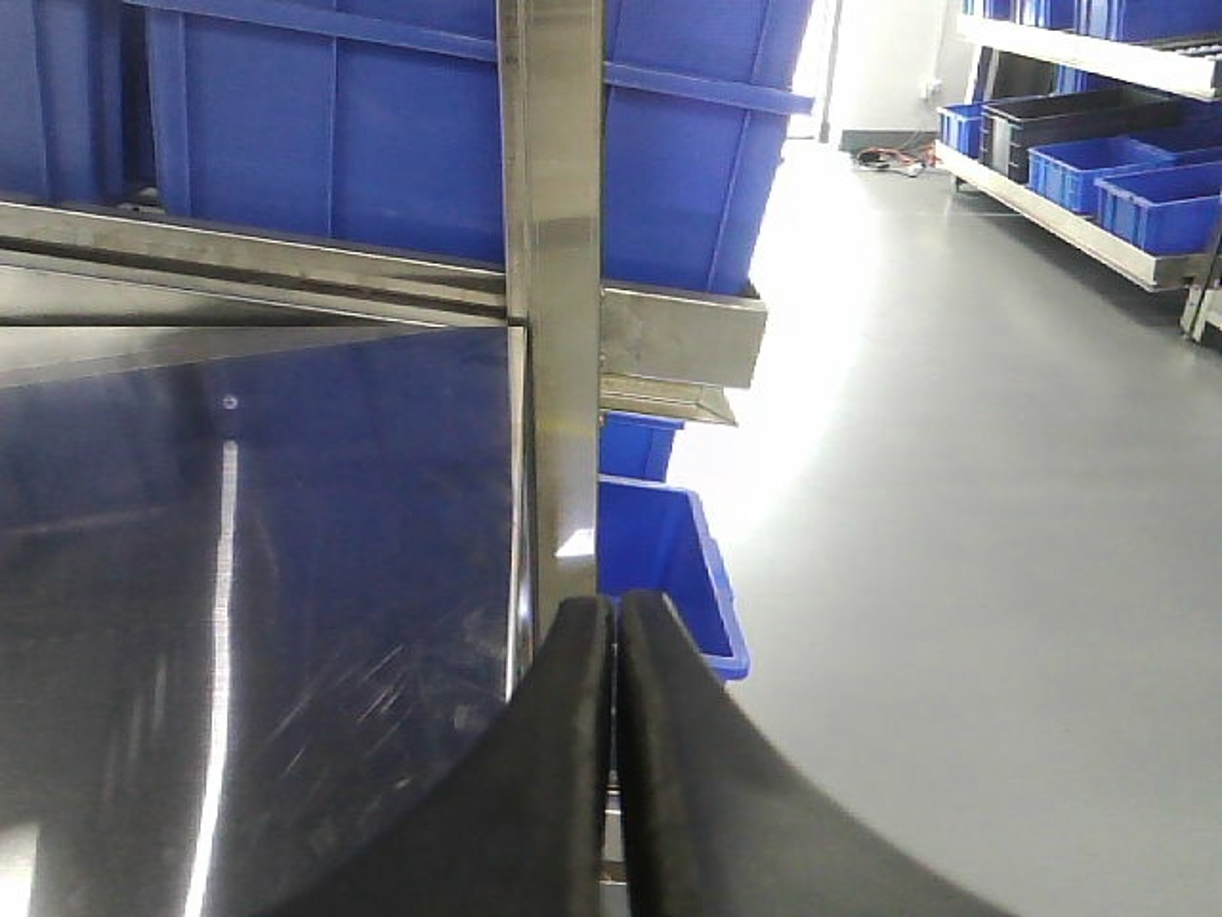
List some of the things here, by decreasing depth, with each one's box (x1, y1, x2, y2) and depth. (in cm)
- blue plastic bin: [1098, 162, 1222, 254], 277.0 cm
- blue plastic bin: [598, 478, 750, 680], 121.3 cm
- blue plastic bin: [132, 0, 810, 294], 68.2 cm
- metal shelf rack: [0, 0, 766, 638], 66.4 cm
- blue plastic bin: [0, 0, 124, 203], 65.5 cm

